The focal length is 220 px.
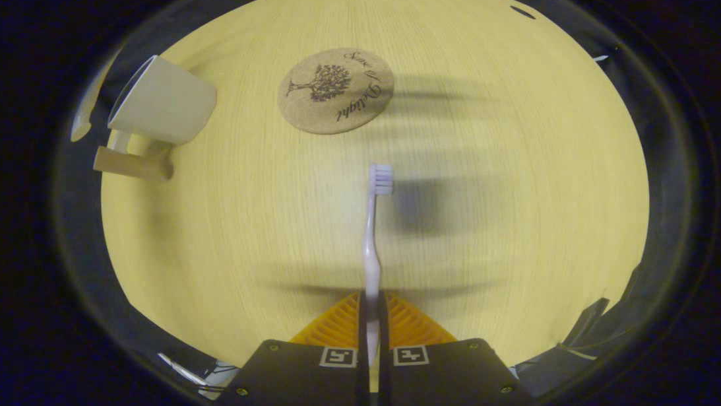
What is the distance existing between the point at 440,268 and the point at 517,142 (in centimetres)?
12.1

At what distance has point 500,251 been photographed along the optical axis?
12.8 cm

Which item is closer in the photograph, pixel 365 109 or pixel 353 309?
pixel 353 309

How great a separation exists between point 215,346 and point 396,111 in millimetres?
324

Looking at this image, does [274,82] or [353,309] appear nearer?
[353,309]

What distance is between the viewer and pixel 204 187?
148 millimetres

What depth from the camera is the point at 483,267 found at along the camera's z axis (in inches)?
5.10

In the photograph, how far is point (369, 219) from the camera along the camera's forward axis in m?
0.135

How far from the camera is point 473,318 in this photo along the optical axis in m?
0.129

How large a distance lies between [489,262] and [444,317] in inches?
2.27

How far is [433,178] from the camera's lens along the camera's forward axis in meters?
0.134

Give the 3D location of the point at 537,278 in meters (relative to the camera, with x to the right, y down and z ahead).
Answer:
(0.146, 0.068, 0.124)

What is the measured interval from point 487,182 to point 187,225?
0.811 feet

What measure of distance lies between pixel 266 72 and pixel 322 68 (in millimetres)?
55

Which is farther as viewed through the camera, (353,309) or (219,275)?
(219,275)

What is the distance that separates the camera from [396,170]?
13.6cm

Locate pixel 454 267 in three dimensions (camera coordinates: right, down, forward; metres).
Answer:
(0.064, 0.048, 0.132)

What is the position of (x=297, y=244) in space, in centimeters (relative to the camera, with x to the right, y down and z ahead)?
(-4.2, 3.1, 14.0)

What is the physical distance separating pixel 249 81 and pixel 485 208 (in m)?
0.224

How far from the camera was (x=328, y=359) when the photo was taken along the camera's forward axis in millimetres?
60

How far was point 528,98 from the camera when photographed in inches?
4.98
